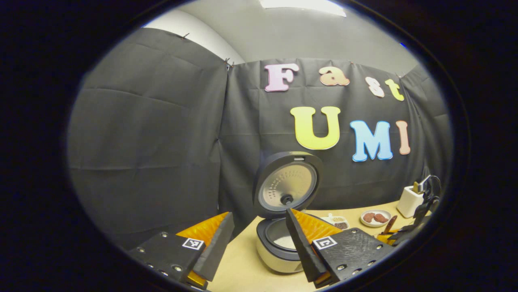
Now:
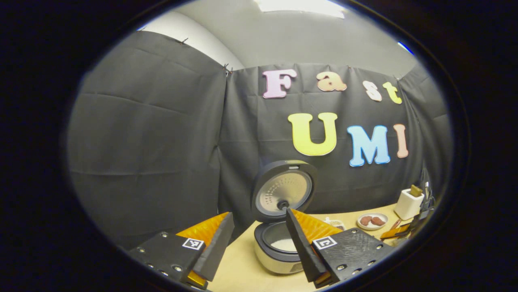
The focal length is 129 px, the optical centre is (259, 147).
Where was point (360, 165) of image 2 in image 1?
[363, 160]
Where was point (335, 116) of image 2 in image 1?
[338, 110]
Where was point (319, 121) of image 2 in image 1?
[322, 114]
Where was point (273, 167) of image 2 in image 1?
[277, 158]
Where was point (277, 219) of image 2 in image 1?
[280, 214]
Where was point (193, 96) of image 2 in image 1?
[194, 89]
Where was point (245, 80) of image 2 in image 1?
[247, 74]
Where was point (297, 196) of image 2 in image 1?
[301, 190]
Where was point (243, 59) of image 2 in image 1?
[243, 54]
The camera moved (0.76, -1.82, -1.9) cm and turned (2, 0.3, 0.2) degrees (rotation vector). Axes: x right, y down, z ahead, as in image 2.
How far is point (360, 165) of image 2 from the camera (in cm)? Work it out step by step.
In image 1: (363, 160)
Lens distortion: too large to triangulate
Estimated depth ~ 68.5 cm
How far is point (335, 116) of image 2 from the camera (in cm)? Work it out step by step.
In image 1: (338, 110)
Lens distortion: too large to triangulate
Estimated depth ~ 76.3 cm
